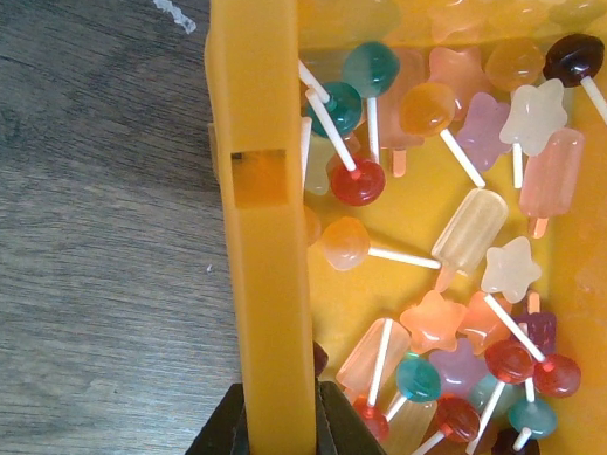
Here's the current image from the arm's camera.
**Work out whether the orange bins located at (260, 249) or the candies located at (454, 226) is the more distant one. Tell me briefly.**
It would be the candies.

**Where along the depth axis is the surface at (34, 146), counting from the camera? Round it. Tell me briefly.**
Maybe 12cm.

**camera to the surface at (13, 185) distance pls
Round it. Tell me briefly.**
It's roughly 12cm from the lens.

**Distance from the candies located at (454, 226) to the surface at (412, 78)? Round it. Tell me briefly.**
Roughly 5cm.

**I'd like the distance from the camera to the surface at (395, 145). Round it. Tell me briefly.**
13cm or so.

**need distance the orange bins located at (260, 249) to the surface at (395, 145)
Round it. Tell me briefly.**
roughly 8cm

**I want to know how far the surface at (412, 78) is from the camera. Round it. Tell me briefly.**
It's 13cm away.

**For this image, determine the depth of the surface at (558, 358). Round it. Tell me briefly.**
Maybe 15cm.

